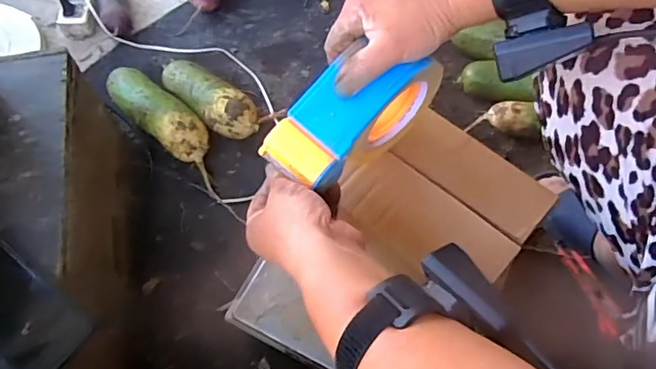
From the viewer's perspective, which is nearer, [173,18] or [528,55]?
[528,55]

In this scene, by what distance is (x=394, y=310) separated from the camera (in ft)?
0.992

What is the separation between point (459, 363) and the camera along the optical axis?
0.885 feet

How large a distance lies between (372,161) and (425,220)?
7.7 centimetres

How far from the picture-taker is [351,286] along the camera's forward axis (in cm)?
32.8

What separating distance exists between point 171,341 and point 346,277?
451mm

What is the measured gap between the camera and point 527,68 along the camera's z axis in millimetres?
399

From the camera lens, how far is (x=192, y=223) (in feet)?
2.570

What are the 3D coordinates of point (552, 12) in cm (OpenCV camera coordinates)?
(16.5, -12.7, 37.8)

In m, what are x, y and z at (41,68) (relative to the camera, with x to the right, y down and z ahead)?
(-0.371, -0.150, 0.665)

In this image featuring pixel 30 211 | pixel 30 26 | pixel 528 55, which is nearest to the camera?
pixel 528 55

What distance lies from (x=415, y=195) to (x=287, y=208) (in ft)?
0.535

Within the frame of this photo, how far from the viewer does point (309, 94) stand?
1.384ft

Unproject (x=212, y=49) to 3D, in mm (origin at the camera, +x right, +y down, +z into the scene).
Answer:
(-209, -244, 927)

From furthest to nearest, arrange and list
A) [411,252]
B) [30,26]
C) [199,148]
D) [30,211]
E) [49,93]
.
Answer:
1. [30,26]
2. [199,148]
3. [49,93]
4. [30,211]
5. [411,252]

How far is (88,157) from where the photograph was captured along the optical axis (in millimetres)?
673

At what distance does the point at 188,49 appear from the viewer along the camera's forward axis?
93.1 cm

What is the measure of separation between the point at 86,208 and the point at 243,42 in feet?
1.495

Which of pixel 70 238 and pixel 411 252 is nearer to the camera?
pixel 411 252

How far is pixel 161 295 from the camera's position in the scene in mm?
721

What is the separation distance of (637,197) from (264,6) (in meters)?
0.758

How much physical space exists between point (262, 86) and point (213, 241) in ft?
0.974

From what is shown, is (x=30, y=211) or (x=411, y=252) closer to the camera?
(x=411, y=252)
